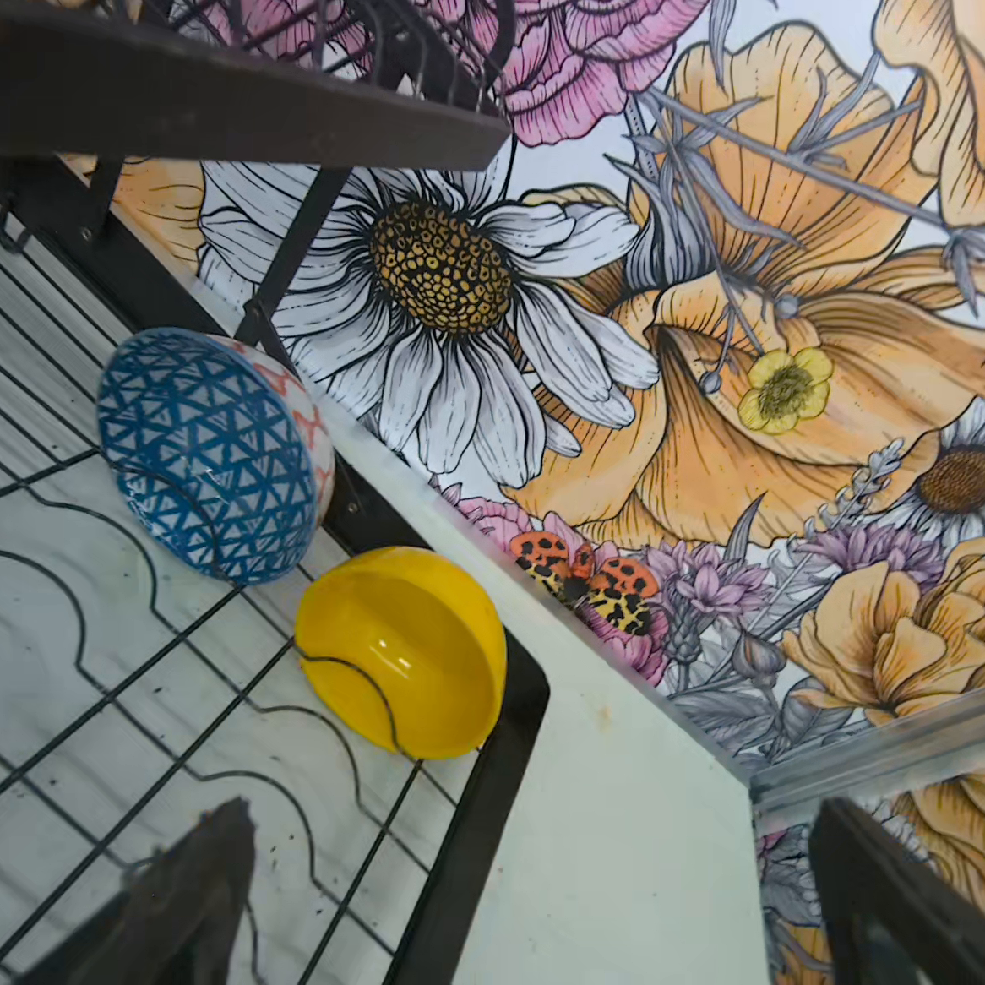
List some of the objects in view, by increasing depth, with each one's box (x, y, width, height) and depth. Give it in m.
blue patterned bowl: [97, 328, 232, 257], 0.284 m
yellow bowl: [296, 547, 209, 212], 0.302 m

